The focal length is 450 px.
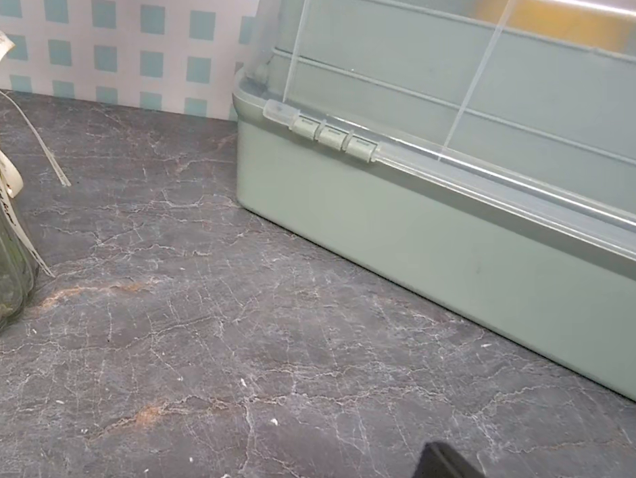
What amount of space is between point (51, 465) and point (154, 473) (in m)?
0.058

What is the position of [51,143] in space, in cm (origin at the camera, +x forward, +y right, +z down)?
(43.3, -28.4, -9.7)

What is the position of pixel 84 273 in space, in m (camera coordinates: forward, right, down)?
(0.322, -0.180, 0.026)

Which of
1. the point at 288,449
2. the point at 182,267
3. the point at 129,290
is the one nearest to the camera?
the point at 288,449

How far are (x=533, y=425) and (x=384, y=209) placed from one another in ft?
0.511

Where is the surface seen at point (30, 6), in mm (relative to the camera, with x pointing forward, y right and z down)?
(483, -348, -270)

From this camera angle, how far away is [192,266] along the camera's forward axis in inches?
14.15

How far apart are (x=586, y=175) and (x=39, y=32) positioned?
567 mm

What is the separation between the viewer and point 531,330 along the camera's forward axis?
1.224 feet

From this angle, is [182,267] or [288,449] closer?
[288,449]

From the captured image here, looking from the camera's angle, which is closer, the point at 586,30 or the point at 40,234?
the point at 586,30

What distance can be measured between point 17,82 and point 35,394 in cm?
46.8

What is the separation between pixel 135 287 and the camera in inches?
12.82

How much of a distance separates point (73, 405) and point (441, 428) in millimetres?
229

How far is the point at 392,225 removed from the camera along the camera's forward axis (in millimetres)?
364

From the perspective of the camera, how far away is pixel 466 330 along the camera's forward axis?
0.387 meters

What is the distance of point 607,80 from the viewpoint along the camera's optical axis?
0.959ft

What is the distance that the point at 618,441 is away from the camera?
0.352 m

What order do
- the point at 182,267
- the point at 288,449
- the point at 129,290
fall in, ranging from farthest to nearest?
the point at 182,267 > the point at 129,290 > the point at 288,449

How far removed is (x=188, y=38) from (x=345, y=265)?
330 mm

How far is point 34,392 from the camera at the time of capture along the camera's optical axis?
0.245 m

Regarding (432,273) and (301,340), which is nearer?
(301,340)

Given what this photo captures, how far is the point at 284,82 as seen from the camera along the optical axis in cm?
34.6
